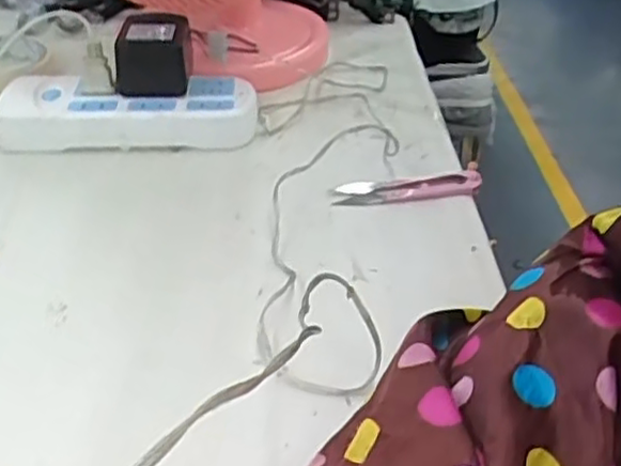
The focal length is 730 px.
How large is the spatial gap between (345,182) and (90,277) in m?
0.18

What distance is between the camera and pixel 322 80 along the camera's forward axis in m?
0.61

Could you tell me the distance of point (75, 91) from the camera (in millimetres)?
554

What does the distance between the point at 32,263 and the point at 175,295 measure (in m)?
0.09

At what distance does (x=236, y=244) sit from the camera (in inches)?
18.21

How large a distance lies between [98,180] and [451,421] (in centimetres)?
34.1

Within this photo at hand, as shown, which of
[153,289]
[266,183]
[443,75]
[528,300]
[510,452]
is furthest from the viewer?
[443,75]

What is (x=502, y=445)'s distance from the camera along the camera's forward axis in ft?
0.84

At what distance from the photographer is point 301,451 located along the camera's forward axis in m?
0.33

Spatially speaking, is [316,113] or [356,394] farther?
[316,113]

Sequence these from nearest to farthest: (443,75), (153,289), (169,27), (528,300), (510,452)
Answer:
(510,452)
(528,300)
(153,289)
(169,27)
(443,75)

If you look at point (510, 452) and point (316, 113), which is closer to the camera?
point (510, 452)

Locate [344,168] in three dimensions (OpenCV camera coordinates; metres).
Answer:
(0.024, -0.046, 0.518)

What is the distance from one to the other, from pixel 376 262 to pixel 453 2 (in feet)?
3.10

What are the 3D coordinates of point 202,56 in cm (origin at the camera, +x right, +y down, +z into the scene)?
(-9.1, -15.0, 62.6)

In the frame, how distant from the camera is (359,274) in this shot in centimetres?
43.1

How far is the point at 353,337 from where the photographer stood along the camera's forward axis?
0.35m

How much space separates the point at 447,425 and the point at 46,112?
0.40 meters

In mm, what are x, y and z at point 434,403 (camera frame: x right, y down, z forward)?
(44, 60, 258)

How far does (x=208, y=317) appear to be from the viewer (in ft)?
1.30

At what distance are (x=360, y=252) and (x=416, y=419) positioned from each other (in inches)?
7.75

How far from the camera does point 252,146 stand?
0.55m

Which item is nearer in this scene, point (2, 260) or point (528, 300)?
point (528, 300)
